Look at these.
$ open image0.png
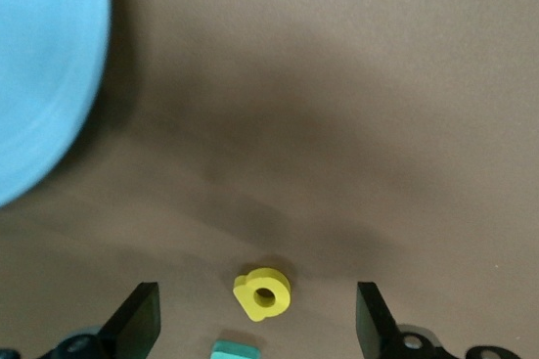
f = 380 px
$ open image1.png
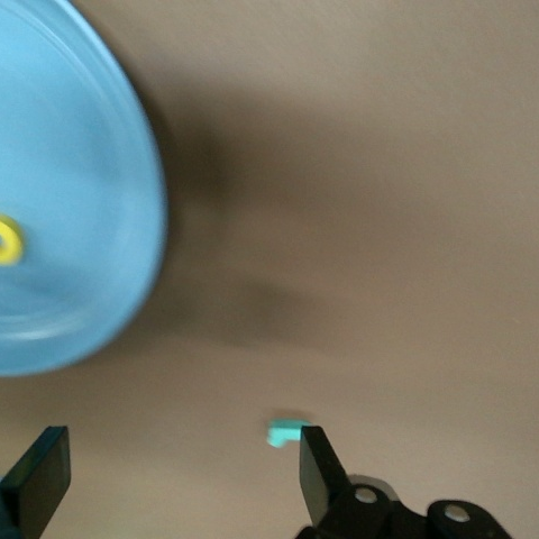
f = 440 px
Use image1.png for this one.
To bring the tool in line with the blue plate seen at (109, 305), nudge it left.
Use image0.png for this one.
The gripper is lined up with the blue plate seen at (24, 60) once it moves ninety-one millimetres left and ninety-nine millimetres up.
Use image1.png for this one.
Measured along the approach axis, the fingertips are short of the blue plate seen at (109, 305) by fifty-six millimetres.
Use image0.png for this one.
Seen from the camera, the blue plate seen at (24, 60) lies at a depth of one hundred forty-eight millimetres.
